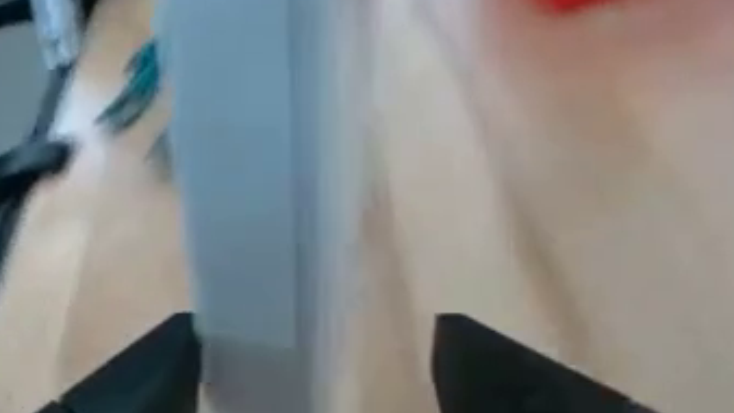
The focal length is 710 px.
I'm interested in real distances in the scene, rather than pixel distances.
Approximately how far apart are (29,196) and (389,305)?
0.707ft

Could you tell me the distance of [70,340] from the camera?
0.888ft

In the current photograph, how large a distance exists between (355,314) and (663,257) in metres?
0.099

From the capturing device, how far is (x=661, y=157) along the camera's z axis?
0.267 metres

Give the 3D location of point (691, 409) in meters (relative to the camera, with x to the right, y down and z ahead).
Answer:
(0.085, 0.054, 0.202)

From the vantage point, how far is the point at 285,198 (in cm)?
8.6

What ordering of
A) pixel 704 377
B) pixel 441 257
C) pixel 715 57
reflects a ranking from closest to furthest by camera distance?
pixel 704 377 → pixel 441 257 → pixel 715 57

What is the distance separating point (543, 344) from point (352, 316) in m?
0.062

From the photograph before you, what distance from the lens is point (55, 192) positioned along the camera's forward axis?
0.349m

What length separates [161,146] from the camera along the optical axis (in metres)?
0.345

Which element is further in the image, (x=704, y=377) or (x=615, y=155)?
(x=615, y=155)

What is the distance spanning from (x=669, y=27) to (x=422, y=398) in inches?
7.77

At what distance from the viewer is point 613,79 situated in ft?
0.998

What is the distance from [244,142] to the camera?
0.083m

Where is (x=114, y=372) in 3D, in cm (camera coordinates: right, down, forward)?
(-2.9, 1.9, 7.9)

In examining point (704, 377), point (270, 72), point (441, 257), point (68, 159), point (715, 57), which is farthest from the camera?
point (68, 159)

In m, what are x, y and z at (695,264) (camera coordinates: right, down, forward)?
(0.098, 0.018, 0.234)

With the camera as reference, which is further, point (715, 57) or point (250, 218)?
point (715, 57)

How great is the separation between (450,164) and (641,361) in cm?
10.8

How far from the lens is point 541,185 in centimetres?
27.1

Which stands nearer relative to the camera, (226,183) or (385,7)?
(226,183)

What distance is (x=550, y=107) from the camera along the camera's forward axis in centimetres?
30.1

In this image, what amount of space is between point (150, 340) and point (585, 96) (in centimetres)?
24.7
